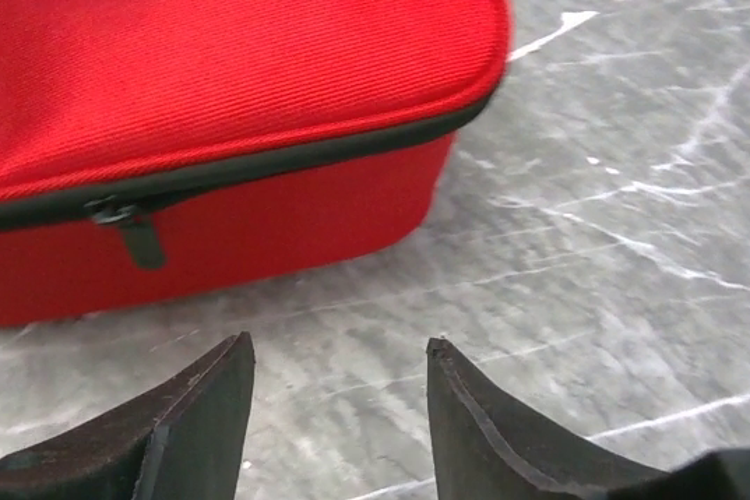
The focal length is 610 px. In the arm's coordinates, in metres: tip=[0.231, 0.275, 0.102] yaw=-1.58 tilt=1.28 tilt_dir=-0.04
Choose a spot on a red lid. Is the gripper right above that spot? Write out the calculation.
Red lid: at (116, 62)
Where the gripper would land: (321, 420)
Error right in the image ≈ -0.067 m
Error up in the image ≈ 0.086 m
Image right, in the arm's axes = (cos(yaw), sin(yaw)) = (cos(-1.58), sin(-1.58)) = (-0.009, -1.000)
Image up, in the arm's axes = (-sin(yaw), cos(yaw)) = (1.000, -0.009)
Move = error right * image right + error up * image up = -0.067 * (-0.009, -1.000) + 0.086 * (1.000, -0.009) = (0.087, 0.066) m
Target = tip + move = (0.231, 0.275) + (0.087, 0.066) = (0.318, 0.341) m
Distance to move = sqrt(0.087^2 + 0.066^2) = 0.109 m
Lined up (within 0.02 m)? 0.109 >= 0.02, so no
